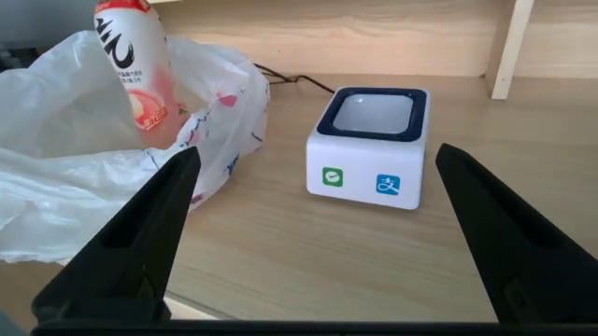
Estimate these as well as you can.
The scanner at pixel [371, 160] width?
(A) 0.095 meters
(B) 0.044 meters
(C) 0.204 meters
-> (A) 0.095 meters
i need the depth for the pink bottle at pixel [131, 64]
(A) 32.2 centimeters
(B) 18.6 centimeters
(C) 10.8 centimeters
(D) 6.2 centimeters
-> (A) 32.2 centimeters
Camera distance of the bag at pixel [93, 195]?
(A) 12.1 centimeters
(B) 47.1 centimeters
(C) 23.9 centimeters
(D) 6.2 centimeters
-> (C) 23.9 centimeters
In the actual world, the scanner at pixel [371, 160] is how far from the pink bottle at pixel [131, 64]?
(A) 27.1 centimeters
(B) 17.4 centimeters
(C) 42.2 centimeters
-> (A) 27.1 centimeters
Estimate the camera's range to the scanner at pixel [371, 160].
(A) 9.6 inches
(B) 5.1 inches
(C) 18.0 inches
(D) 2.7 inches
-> (A) 9.6 inches
